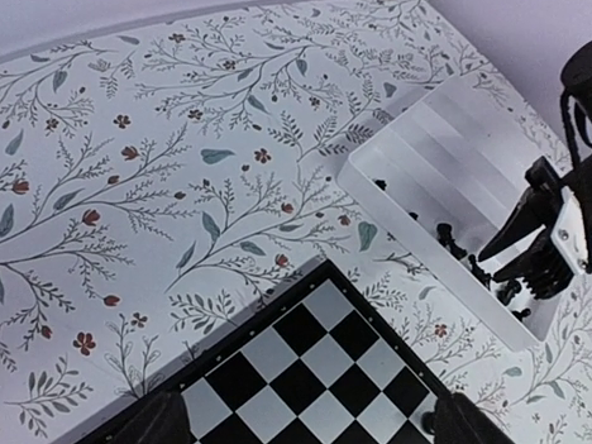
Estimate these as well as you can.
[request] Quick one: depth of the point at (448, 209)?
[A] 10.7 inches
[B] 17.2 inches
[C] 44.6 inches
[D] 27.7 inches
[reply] [B]
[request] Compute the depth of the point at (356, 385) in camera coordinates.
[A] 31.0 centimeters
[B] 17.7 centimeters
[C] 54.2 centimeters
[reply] [A]
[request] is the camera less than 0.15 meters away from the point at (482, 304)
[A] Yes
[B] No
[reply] [B]
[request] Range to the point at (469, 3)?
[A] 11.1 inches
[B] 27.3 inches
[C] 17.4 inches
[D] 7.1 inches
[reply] [B]
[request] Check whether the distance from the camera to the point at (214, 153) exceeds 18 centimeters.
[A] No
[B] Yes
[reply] [B]
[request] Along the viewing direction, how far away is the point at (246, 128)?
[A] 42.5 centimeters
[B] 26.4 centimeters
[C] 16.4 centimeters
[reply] [A]
